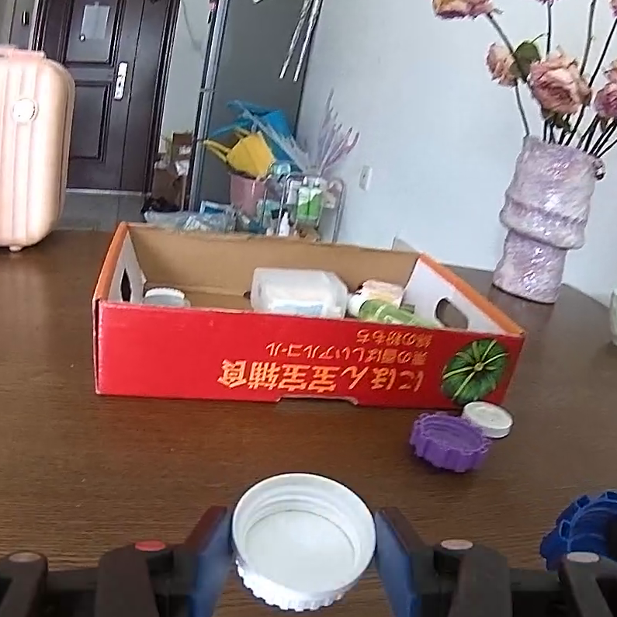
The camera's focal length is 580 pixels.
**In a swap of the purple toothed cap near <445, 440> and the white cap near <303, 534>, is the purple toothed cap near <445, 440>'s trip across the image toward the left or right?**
left

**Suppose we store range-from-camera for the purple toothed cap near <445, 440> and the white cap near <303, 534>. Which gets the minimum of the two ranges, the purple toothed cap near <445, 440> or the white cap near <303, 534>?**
the white cap

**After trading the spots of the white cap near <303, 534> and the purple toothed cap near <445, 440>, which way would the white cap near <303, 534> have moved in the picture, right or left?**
right

